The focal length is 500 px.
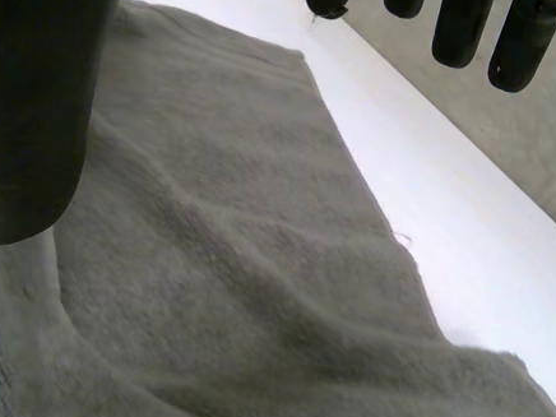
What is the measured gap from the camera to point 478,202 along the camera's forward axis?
0.582m

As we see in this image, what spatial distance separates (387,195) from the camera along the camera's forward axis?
501 mm

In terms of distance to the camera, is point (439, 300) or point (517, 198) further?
point (517, 198)

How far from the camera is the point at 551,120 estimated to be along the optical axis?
63.3 cm

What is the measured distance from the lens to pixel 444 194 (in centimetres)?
55.8

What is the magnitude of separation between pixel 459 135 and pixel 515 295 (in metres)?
0.323

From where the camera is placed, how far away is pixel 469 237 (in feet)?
1.660

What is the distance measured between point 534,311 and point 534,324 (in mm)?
19

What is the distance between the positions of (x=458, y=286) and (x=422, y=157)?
0.220m

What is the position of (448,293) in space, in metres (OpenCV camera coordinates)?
(0.144, 0.072, 0.420)

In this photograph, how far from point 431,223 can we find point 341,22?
54.5 centimetres

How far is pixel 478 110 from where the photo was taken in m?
0.715

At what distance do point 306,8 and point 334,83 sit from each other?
0.934ft

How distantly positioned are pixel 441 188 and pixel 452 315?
0.678 feet

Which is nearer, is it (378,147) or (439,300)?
(439,300)

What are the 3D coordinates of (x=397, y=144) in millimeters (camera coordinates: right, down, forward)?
(146, -78, 604)

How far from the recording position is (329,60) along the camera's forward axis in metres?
0.729

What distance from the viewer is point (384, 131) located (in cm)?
61.7

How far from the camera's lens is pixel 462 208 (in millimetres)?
549

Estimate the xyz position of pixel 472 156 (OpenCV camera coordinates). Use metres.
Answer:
(0.271, -0.073, 0.681)
